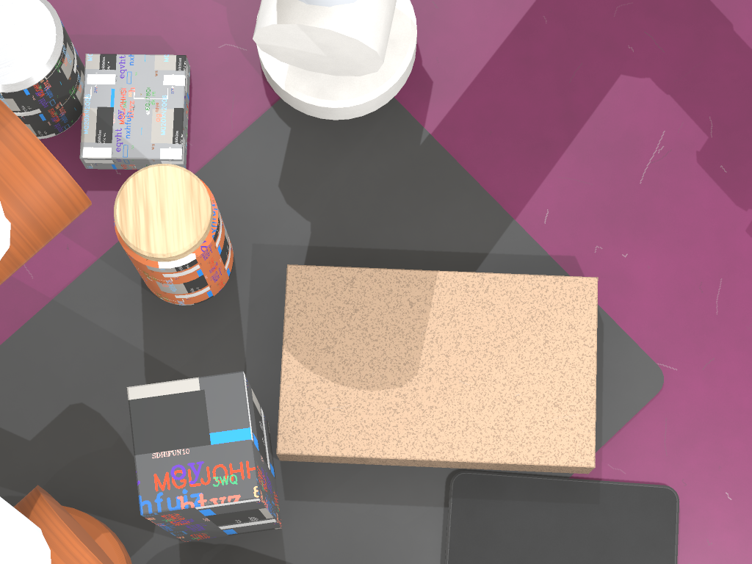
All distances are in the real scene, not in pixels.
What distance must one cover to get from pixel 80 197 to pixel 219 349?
0.249m

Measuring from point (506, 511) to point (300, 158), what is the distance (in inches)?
11.35

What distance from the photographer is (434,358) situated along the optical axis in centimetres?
113.8

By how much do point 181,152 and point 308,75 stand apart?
104 millimetres

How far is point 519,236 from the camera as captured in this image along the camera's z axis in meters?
1.196

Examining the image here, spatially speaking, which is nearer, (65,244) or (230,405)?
(230,405)

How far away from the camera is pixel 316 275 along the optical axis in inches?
45.30

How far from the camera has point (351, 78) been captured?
3.891 ft

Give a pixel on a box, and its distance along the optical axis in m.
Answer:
[134, 111], 1.191 m

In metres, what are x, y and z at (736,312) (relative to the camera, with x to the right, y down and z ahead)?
(0.252, 0.021, 1.185)

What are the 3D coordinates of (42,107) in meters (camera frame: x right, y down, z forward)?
(-0.227, -0.118, 1.154)

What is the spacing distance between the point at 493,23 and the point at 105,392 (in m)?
0.383

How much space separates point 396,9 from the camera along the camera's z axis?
1.197m

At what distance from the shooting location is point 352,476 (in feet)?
3.805

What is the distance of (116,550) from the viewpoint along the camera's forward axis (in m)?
1.116

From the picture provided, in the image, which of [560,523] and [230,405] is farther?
[560,523]

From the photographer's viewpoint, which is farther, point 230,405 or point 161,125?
point 161,125

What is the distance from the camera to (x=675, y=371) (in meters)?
1.176
